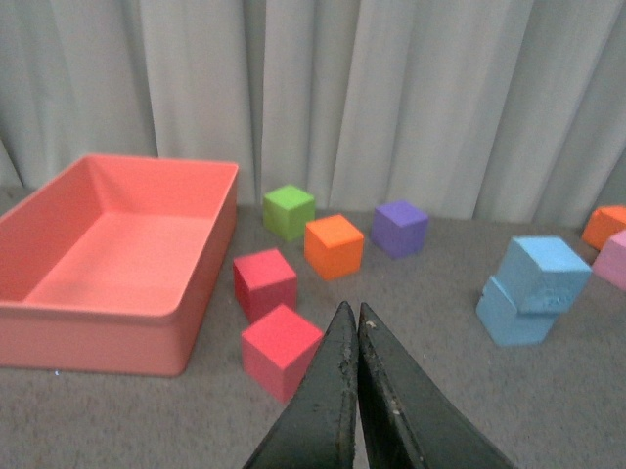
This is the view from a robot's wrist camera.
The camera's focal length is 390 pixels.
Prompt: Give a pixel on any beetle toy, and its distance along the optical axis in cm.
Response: The camera can't see the beetle toy from here.

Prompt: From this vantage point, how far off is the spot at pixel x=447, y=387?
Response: The range from the camera to the spot at pixel x=447, y=387 is 41.4 centimeters.

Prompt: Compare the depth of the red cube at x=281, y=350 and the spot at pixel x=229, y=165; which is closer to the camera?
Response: Of the two, the red cube at x=281, y=350 and the spot at pixel x=229, y=165, the one nearest the camera is the red cube at x=281, y=350.

